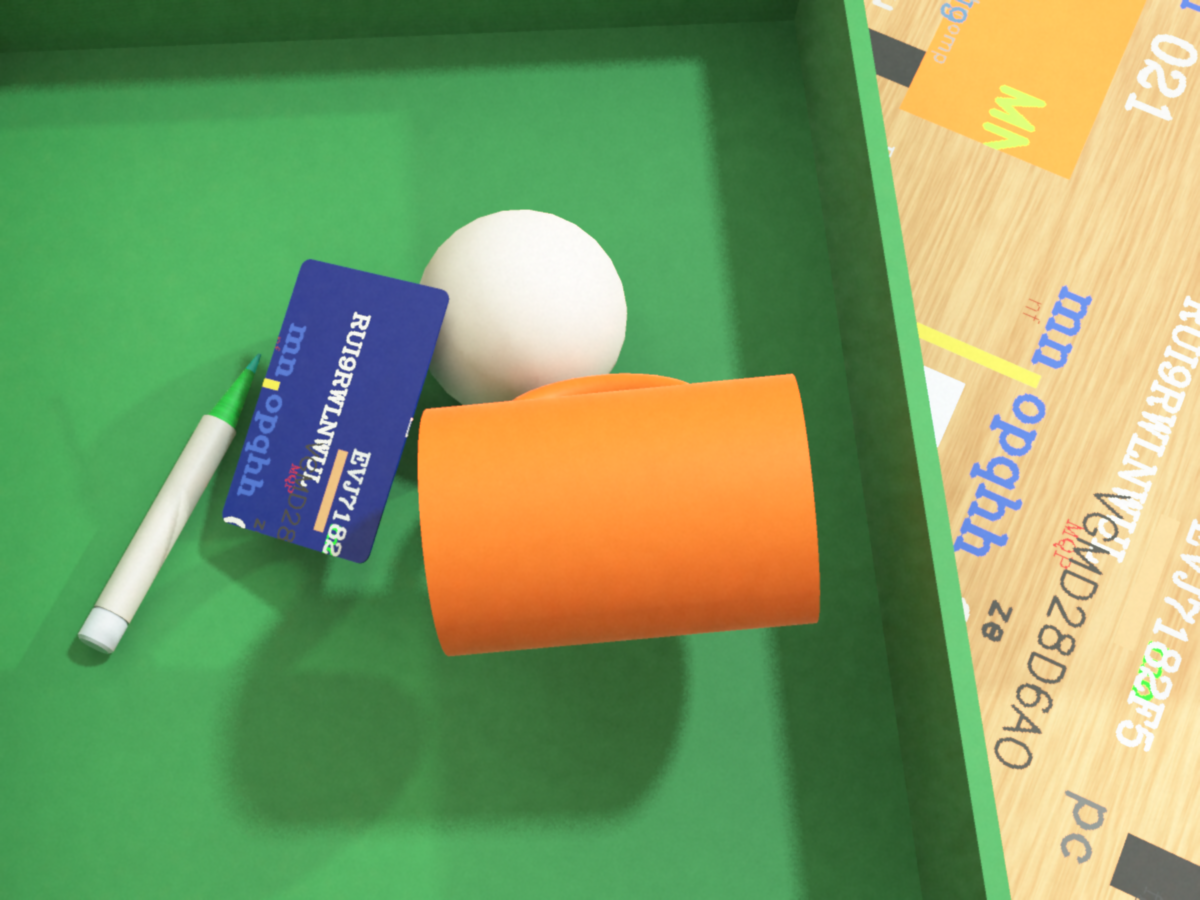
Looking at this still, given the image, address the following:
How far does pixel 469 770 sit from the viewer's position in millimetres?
540

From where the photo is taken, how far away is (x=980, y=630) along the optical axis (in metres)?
0.567

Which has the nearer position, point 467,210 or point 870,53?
point 870,53

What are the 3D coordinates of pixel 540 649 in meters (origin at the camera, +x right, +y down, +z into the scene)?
(-0.019, 0.062, 0.555)

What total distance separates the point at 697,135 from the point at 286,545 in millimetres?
205

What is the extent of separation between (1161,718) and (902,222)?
19.0 centimetres

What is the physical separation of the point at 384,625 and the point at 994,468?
20.6cm

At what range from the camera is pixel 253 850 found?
0.528 meters

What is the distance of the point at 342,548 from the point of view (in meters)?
0.532

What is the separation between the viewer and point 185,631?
1.812 ft

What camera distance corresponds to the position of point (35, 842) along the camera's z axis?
526 millimetres

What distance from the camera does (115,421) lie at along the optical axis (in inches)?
22.75

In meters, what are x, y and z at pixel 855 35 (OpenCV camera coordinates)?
(0.081, -0.131, 0.561)

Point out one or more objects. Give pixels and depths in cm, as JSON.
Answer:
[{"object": "ball", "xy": [523, 307], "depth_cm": 52.9}, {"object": "card", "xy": [335, 409], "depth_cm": 54.2}]

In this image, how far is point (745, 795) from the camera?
1.773 feet

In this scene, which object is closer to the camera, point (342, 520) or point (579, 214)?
point (342, 520)

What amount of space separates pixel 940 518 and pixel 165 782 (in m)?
0.242

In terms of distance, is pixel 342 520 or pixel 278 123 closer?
pixel 342 520
